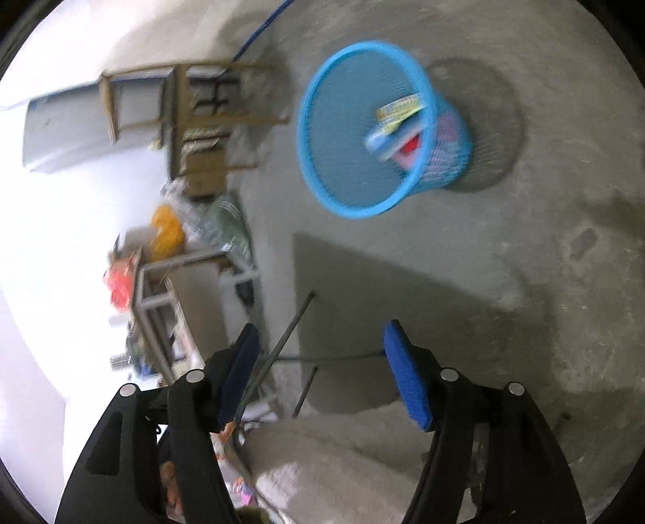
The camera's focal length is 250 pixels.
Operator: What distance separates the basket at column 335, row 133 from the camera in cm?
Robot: 39.1 cm
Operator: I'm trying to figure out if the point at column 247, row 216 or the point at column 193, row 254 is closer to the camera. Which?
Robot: The point at column 247, row 216
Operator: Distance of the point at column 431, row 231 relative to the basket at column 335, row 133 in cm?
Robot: 25.9 cm
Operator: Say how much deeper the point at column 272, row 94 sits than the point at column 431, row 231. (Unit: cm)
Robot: 35.4 cm
